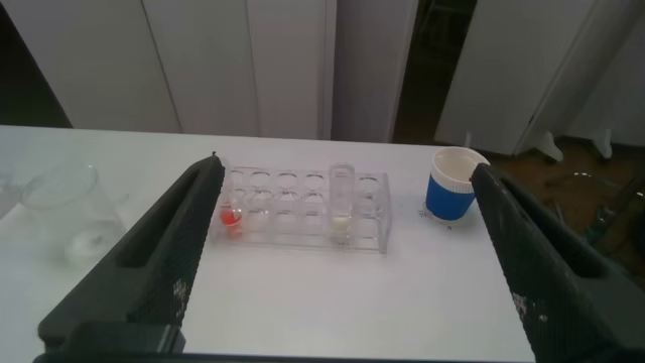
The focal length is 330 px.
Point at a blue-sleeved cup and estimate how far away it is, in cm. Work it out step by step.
Pixel: (456, 160)
Endpoints: (437, 218), (465, 148)
Size in pixels = sqrt((465 - 437)^2 + (218 - 148)^2) = 75 px
Real size ≈ 10.5 cm
Depth = focal length * real size / size in pixels = 330 * 10.5 / 75 = 46.2 cm
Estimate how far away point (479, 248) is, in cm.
44.8
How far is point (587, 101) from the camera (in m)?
1.65
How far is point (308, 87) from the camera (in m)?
1.12
